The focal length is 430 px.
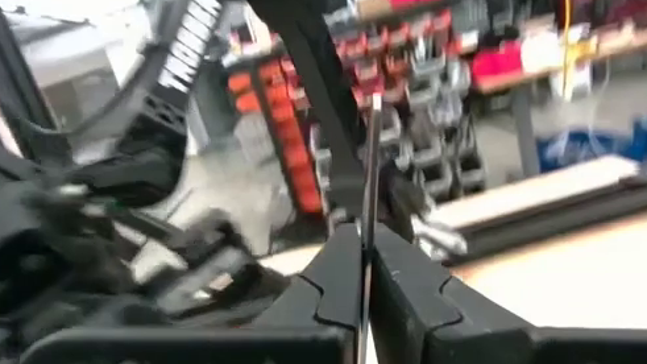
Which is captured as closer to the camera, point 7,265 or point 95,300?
point 7,265

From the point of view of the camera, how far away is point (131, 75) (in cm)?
31.6

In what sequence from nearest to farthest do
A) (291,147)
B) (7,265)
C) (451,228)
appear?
1. (7,265)
2. (451,228)
3. (291,147)

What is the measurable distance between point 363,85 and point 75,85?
416.4cm

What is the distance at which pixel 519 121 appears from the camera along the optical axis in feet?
7.67

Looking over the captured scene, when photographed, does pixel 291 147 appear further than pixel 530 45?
Yes

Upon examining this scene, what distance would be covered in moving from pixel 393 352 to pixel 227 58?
2.46 metres

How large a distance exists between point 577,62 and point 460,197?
813 millimetres

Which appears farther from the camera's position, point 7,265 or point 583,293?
point 583,293

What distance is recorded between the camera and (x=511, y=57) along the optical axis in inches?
78.69

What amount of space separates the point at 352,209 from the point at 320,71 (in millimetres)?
171

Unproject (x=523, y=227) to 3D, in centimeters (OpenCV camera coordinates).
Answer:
(25.1, 5.7, 53.7)

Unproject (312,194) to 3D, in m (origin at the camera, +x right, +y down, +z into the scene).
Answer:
(-0.064, 0.072, 2.534)

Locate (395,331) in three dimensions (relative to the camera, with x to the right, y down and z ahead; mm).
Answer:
(13, 26, 76)

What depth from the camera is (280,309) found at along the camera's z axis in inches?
2.51

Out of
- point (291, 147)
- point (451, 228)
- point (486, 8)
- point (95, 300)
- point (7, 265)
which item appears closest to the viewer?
point (7, 265)

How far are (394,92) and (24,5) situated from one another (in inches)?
150.35

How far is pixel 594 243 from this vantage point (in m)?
0.49

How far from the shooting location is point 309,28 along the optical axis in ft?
1.38

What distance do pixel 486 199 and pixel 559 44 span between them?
167.9 cm

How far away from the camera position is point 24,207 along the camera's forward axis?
184mm

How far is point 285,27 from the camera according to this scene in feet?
1.38

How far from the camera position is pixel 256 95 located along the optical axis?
7.920 ft
